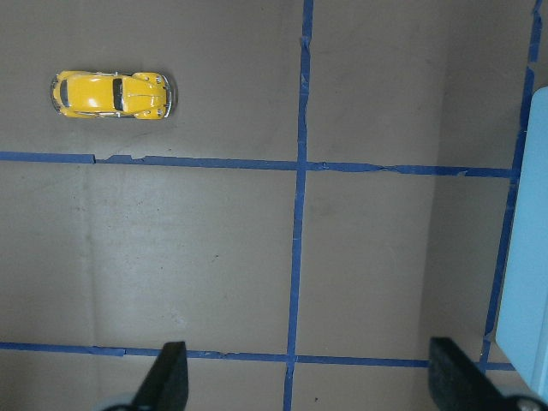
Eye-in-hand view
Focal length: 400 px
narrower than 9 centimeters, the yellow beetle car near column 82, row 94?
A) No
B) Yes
B)

